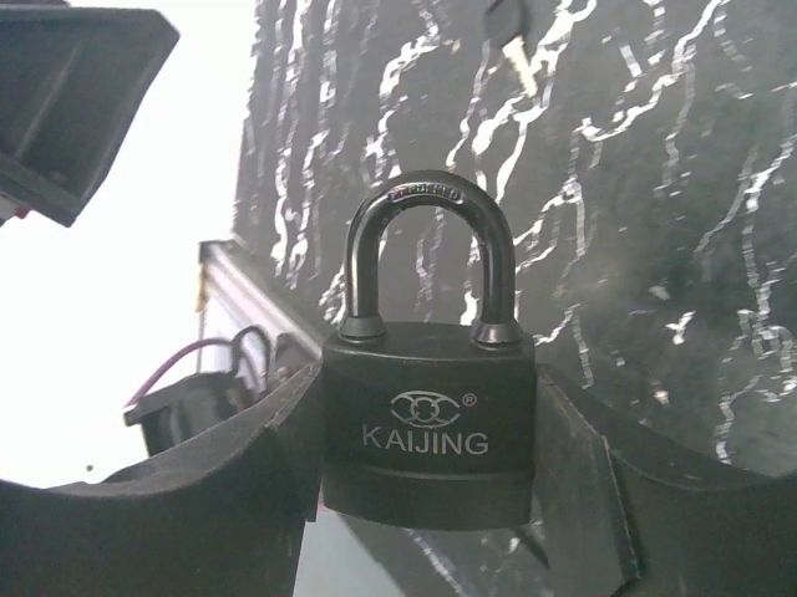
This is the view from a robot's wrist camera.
Q1. Does the small key at (x=506, y=30) miss out on being the less distant of it and the padlock from the lens?
A1. yes

Q2. If pixel size alone were used to judge real size, would that method overestimate or underestimate the small key at (x=506, y=30) relative to the padlock?
A2. underestimate

